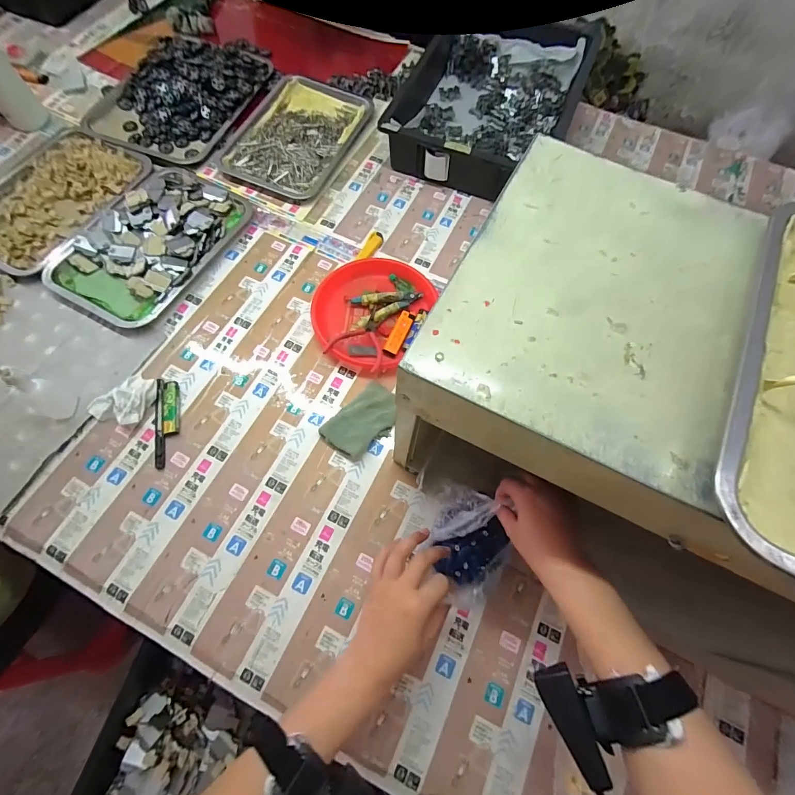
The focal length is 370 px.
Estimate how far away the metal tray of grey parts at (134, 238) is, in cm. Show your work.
Edge pixels: (84, 312), (213, 183)
Real span ~ 30.5 cm
Span in pixels = sqrt((213 - 84)**2 + (312 - 183)**2) = 182 px
Depth = focal length * real span / span in pixels = 370 * 30.5 / 182 = 62.0 cm
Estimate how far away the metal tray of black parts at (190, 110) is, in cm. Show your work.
Edge pixels: (83, 125), (273, 69)
Real span ~ 40.6 cm
Span in pixels = sqrt((273 - 83)**2 + (125 - 69)**2) = 198 px
Depth = focal length * real span / span in pixels = 370 * 40.6 / 198 = 75.9 cm
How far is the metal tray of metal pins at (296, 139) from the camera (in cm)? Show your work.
Edge pixels: (328, 86), (258, 190)
Real span ~ 25.2 cm
Span in pixels = sqrt((328 - 258)**2 + (190 - 86)**2) = 125 px
Depth = focal length * real span / span in pixels = 370 * 25.2 / 125 = 74.6 cm
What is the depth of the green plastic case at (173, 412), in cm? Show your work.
Edge pixels: (173, 380), (171, 436)
Real span ~ 7.9 cm
Span in pixels = sqrt((173 - 171)**2 + (436 - 380)**2) = 56 px
Depth = focal length * real span / span in pixels = 370 * 7.9 / 56 = 52.2 cm
